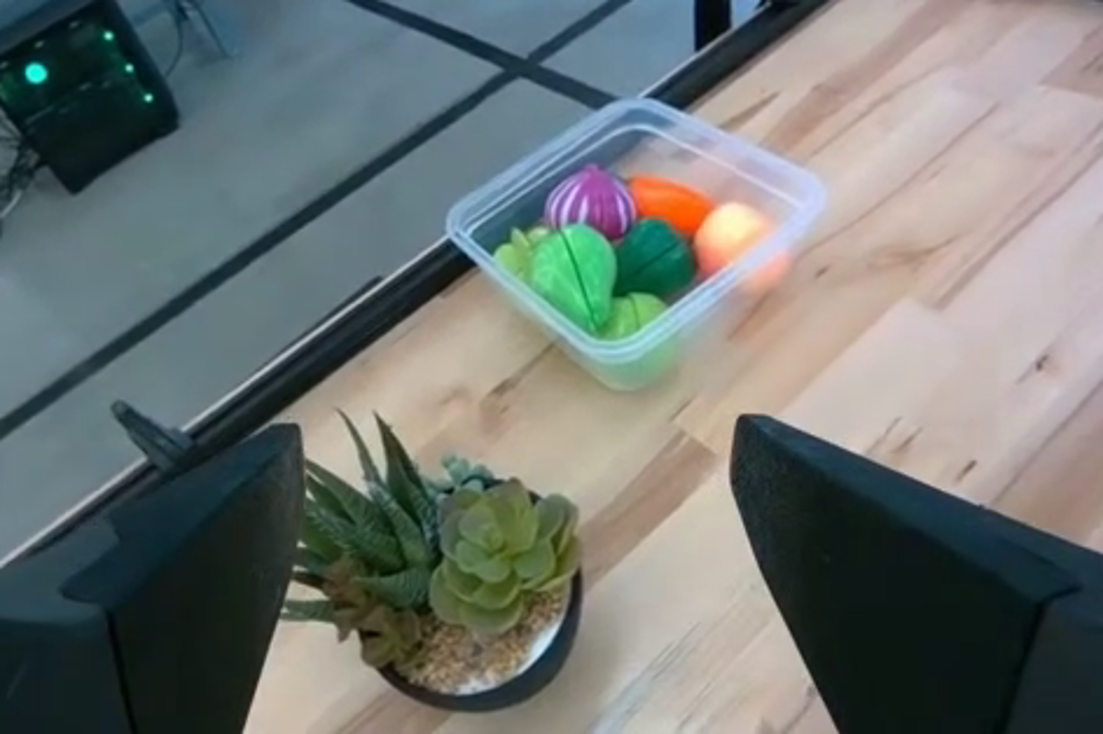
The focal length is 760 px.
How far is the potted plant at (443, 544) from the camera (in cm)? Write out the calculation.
Physical span ≈ 10.1 cm
Opposite edges: (385, 678), (478, 466)
Span in pixels = sqrt((478 - 385)^2 + (678 - 466)^2) = 232 px
Distance from the camera = focal length * physical span / span in pixels = 760 * 10.1 / 232 = 33.1 cm
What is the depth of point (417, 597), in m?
0.310
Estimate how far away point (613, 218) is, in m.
0.455
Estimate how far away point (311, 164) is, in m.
2.320
